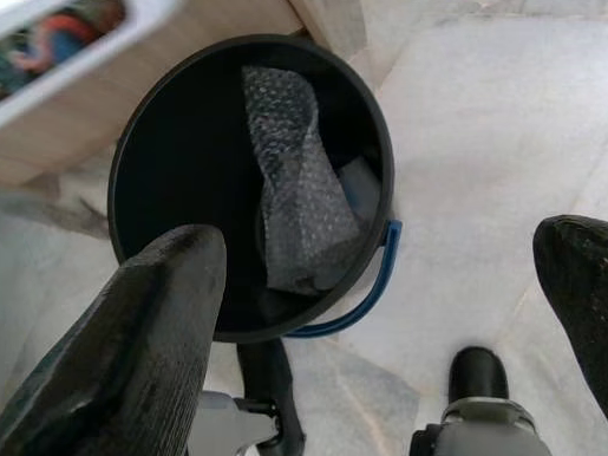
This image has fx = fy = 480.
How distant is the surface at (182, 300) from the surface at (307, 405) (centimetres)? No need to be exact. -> Approximately 63 cm.
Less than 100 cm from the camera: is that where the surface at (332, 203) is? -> Yes
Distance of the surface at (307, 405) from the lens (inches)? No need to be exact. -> I'd say 26 in.
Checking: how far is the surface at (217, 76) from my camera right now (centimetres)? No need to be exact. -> Its depth is about 50 cm.
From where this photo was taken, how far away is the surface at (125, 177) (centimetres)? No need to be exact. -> It's 49 cm away.
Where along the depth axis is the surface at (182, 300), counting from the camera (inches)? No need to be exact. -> 3 in.
